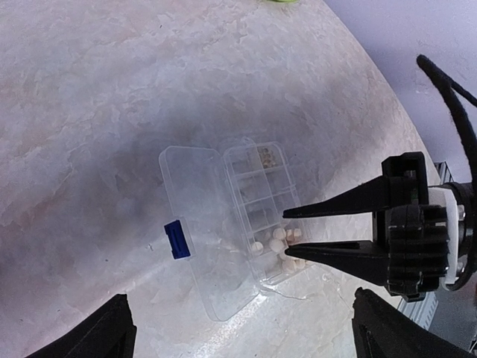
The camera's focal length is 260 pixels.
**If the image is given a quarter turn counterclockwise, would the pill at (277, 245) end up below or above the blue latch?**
above

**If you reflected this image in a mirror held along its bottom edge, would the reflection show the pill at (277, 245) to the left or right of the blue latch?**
right

